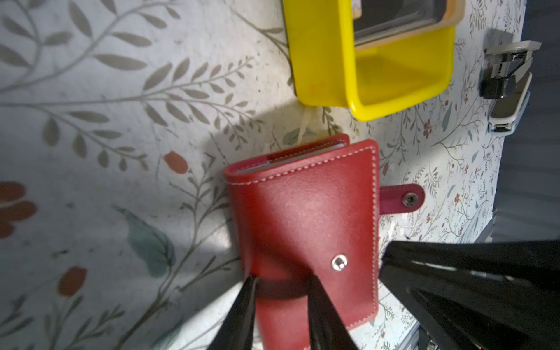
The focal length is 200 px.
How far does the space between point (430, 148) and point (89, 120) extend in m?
0.268

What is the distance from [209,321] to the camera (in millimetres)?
96

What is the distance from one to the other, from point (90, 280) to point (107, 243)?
0.041 feet

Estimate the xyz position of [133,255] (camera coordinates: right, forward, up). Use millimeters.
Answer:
(-55, 74, -28)

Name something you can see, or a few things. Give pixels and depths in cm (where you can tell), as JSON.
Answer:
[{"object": "yellow tray", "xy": [393, 102]}, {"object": "stapler", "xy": [508, 82], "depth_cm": 25.4}]

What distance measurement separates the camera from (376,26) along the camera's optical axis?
3.16 inches

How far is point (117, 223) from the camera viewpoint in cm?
7.0

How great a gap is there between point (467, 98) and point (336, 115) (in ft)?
0.805

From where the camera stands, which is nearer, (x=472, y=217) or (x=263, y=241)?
(x=263, y=241)

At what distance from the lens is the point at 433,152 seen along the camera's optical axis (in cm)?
21.7

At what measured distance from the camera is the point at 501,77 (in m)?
0.258

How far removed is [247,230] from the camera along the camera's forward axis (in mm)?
81

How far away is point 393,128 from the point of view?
0.163 meters

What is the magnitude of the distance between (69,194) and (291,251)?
0.080m

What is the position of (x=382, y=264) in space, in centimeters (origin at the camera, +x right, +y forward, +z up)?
(5.5, 10.5, -4.5)

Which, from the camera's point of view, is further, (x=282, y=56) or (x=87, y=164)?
(x=282, y=56)

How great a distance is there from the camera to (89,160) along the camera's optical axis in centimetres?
6.3

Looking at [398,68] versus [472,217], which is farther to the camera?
[472,217]
